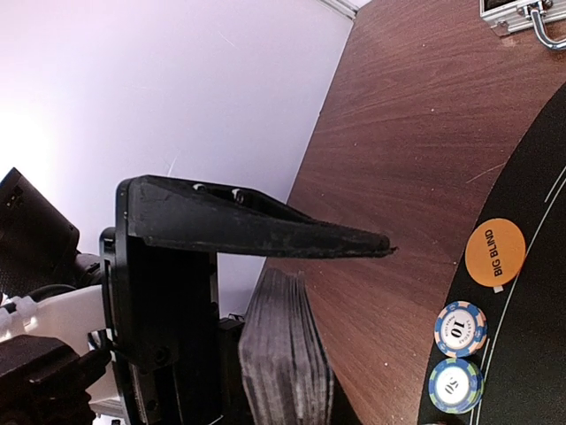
the surface at (455, 117) depth (from camera):
24.5 centimetres
point-to-point distance the surface at (425, 414)–the surface at (307, 16):
68.4 centimetres
camera distance difference the surface at (315, 93) vs the surface at (425, 414):
39.9 centimetres
which nearer the surface at (521, 202) vs the surface at (364, 51):
The surface at (521, 202)
the surface at (371, 142) depth estimate:
35.9 centimetres
the surface at (307, 16) depth from viewpoint:
55.0 centimetres
